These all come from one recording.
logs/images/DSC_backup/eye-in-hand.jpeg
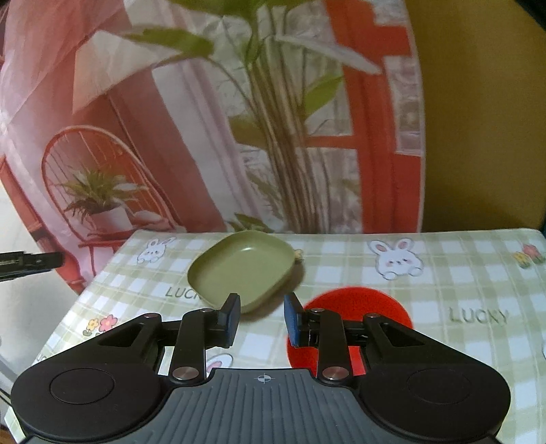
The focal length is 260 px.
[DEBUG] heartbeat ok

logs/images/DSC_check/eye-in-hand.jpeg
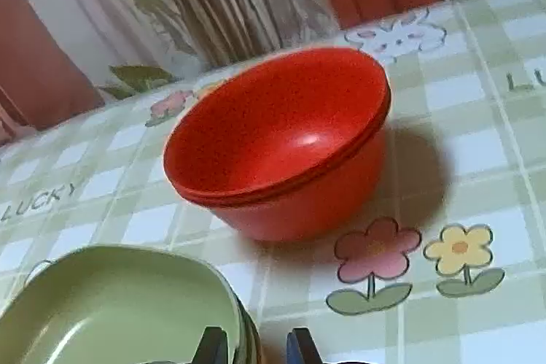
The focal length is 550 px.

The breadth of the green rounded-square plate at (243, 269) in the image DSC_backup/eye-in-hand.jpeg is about 148 mm.
